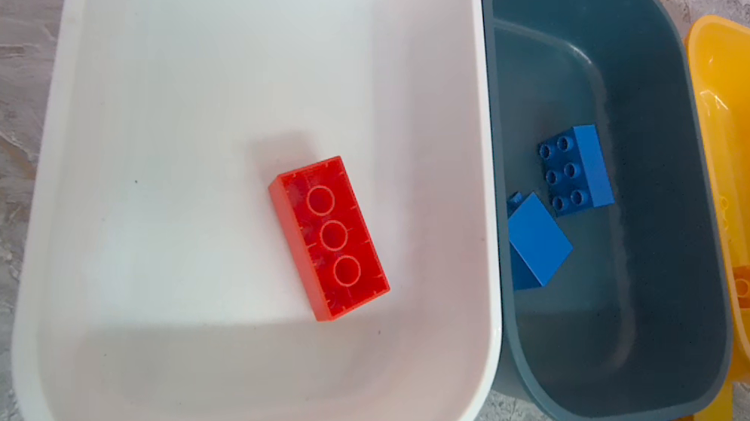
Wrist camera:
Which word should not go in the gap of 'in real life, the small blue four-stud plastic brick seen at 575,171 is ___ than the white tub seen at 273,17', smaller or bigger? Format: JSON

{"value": "bigger"}

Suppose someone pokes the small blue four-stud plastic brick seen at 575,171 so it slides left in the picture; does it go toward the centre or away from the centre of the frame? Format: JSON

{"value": "toward the centre"}

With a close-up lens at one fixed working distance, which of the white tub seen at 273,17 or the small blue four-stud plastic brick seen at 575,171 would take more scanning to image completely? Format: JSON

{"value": "the white tub"}

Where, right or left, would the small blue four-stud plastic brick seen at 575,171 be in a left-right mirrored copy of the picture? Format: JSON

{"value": "left"}

